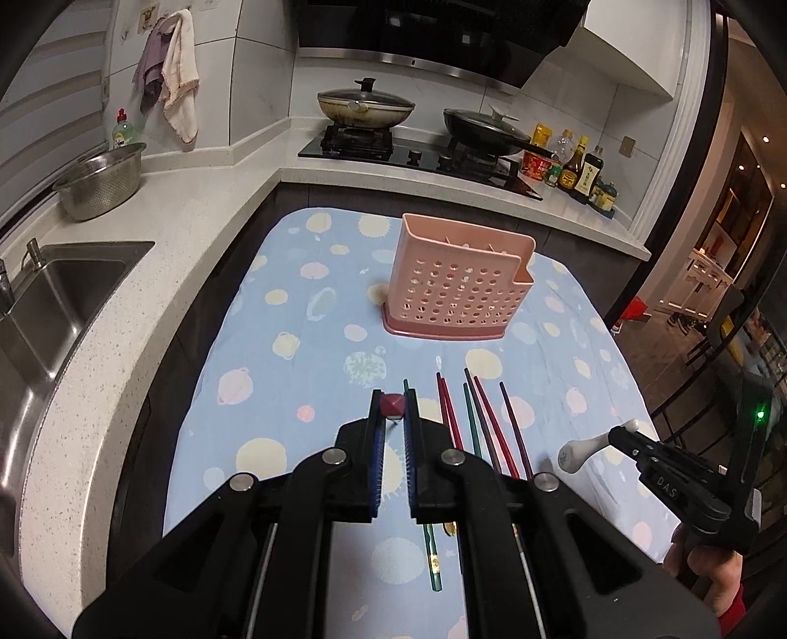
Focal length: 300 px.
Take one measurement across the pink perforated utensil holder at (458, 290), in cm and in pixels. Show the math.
True size ~ 16.1 cm
Opposite edges: (448, 340), (470, 224)
Apparent size = sqrt((470 - 448)**2 + (340 - 224)**2) = 118 px
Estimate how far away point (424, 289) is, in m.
0.356
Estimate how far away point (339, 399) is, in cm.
31.7
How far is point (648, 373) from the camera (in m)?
1.603
